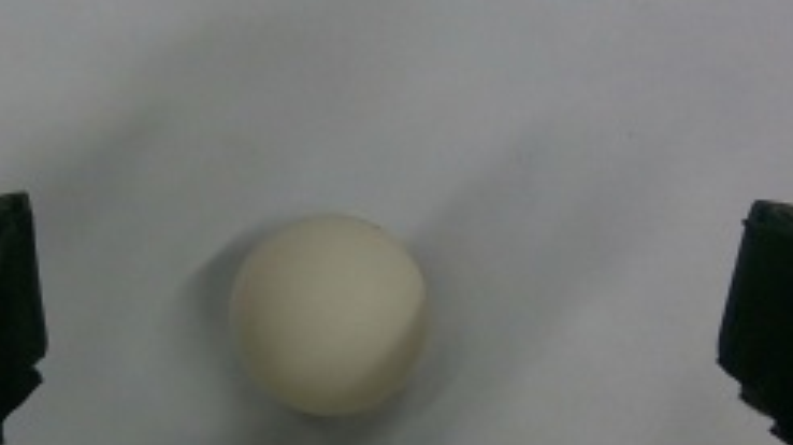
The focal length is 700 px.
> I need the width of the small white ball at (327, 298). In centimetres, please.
Edge to edge, the small white ball at (327, 298) spans 3.6 centimetres.
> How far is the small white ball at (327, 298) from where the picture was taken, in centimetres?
From the lens, the small white ball at (327, 298) is about 12.7 centimetres away.
